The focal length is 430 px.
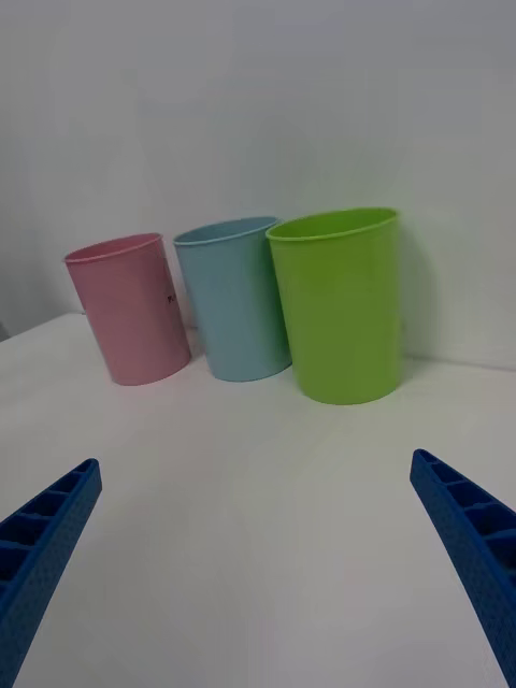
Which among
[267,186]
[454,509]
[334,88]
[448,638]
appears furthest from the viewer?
[267,186]

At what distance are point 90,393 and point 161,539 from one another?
14.39 inches

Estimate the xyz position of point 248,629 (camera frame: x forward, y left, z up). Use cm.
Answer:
(32.1, 0.4, -21.7)

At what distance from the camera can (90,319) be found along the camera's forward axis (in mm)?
676

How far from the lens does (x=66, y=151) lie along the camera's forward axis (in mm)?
838

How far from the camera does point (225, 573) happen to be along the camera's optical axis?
365mm

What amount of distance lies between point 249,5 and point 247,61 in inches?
2.18

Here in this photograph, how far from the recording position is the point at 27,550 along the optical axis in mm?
107

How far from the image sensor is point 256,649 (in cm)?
30.8

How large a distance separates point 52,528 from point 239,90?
58.9 cm

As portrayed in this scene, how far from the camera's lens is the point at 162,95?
2.071 ft

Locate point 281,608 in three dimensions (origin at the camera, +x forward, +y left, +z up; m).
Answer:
(0.329, -0.022, -0.206)

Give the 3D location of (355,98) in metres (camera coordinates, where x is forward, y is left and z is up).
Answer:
(0.478, -0.116, 0.284)

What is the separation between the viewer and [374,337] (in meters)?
0.49

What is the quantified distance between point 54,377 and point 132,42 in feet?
1.89

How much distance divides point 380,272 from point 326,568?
29.4cm

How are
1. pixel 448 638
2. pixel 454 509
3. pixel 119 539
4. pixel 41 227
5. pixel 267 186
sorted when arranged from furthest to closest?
pixel 41 227, pixel 267 186, pixel 119 539, pixel 448 638, pixel 454 509

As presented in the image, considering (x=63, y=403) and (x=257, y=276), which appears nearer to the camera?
(x=257, y=276)

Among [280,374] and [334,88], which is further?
[280,374]

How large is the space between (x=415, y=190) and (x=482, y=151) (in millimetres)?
78

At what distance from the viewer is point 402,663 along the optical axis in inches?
11.10

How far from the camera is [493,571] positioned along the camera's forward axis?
0.10 metres
